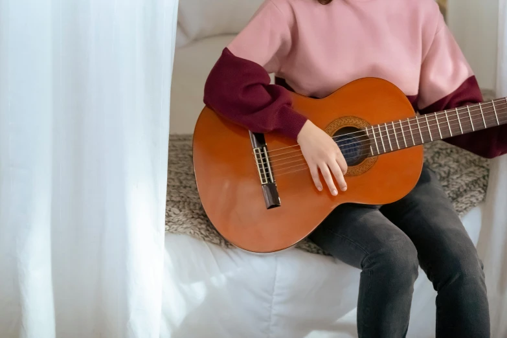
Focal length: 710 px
how far away is the guitar bridge @ [265, 170] from the camera in this shot
I need it in cm.

161 centimetres

Say how far the maroon sleeve @ [250, 97] is from the sweater cuff @ [290, 122]. I need it in cm.

10 centimetres

How far off is the maroon sleeve @ [250, 97] from whoever took this picture (cm)?

159 centimetres

please estimate depth for the sweater cuff @ [290, 122]
I need it in cm.

159 centimetres

How far are pixel [145, 180] and the guitar bridge @ [265, 170] from each other (cm)?

29 centimetres

At what distance from the camera does the knit textured blanket @ [197, 225] appear (cm)?

167 centimetres

